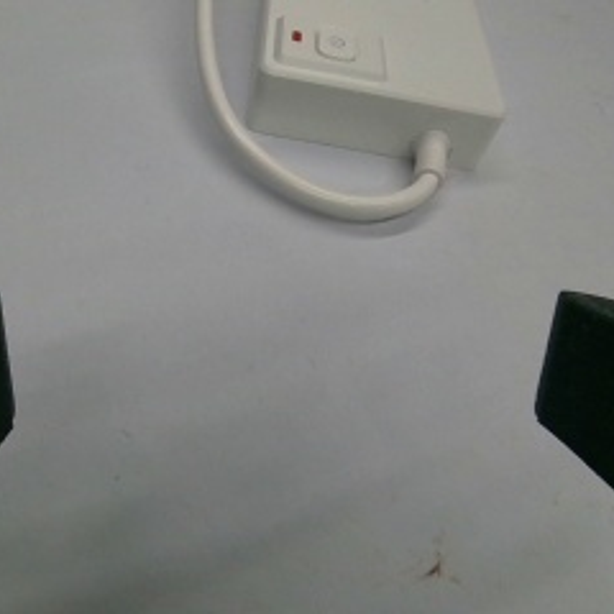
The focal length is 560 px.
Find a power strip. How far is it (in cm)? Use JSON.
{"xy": [374, 67], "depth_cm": 18.7}
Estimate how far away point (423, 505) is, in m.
0.133
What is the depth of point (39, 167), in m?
0.174
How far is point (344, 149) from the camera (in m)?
0.201
